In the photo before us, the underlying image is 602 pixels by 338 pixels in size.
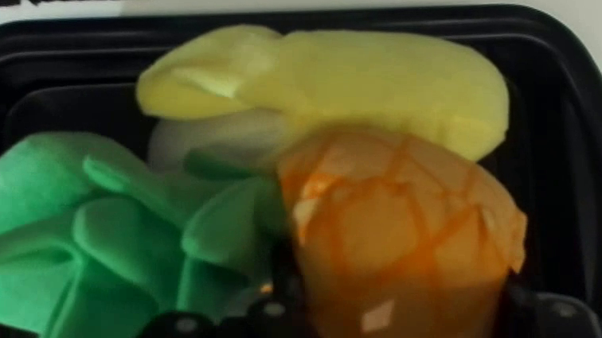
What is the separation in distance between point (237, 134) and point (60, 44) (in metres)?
0.074

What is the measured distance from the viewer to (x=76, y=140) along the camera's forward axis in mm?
169

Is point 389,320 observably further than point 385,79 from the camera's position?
No

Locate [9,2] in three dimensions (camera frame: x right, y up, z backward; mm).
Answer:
(-113, 64, -225)

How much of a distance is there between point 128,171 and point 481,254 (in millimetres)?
94

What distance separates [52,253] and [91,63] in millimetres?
77

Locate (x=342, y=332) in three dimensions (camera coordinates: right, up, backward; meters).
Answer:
(0.009, -0.038, -0.134)

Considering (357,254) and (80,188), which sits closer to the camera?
(357,254)

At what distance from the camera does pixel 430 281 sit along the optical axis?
0.135 m

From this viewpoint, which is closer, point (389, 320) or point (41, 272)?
point (389, 320)

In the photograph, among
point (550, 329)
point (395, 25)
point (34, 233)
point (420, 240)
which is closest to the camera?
point (550, 329)

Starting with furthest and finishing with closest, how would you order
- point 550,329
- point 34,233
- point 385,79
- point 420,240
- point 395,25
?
point 395,25
point 385,79
point 34,233
point 420,240
point 550,329

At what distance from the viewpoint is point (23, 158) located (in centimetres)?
16.3

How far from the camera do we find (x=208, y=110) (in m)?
0.179

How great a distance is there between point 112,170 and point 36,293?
0.142 feet

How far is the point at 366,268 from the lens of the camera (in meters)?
0.135

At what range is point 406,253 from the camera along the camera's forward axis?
13.6 cm

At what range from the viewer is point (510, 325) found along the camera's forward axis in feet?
0.437

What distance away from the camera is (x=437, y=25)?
217mm

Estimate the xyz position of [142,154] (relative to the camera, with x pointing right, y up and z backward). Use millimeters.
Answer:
(-61, 5, -221)

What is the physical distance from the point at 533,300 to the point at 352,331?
4.1 centimetres

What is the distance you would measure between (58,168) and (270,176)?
59mm

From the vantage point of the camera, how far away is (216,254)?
145 millimetres
